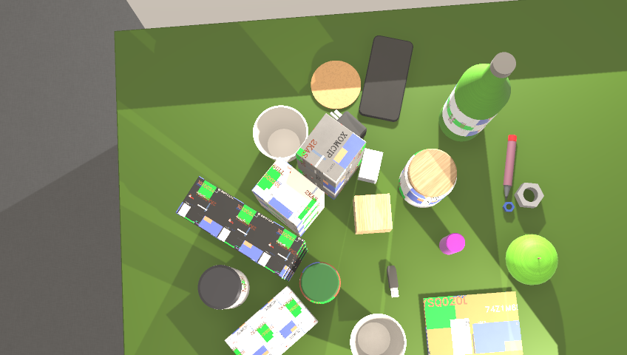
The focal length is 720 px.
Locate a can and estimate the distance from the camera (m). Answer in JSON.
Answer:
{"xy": [223, 287], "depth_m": 1.070}

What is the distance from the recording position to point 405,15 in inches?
49.82

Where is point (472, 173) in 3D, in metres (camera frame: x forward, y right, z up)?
(1.217, 0.269, 0.007)

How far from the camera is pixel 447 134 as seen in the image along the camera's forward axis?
1219 millimetres

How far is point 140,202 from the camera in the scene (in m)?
1.216

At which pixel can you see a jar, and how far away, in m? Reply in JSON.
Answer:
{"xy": [319, 282], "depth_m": 1.039}

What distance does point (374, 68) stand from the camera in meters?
1.242

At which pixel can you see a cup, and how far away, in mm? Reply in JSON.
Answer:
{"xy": [378, 336], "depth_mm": 1170}

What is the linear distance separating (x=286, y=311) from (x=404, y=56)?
1.574ft

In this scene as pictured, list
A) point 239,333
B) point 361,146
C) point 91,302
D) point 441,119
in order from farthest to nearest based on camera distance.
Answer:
point 91,302
point 441,119
point 239,333
point 361,146

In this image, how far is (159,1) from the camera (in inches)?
56.45

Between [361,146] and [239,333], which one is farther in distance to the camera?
[239,333]

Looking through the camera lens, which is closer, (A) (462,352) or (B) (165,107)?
(A) (462,352)

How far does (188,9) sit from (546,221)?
823 millimetres

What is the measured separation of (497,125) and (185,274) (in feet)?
1.921

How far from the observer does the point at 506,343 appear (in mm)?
1160

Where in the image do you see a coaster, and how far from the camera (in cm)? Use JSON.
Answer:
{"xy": [336, 84], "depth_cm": 124.2}

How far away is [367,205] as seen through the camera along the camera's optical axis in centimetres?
115.3

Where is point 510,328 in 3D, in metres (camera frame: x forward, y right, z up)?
(1.164, 0.319, -0.245)

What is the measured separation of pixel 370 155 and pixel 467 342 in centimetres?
34.2

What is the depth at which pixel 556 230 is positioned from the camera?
3.934ft
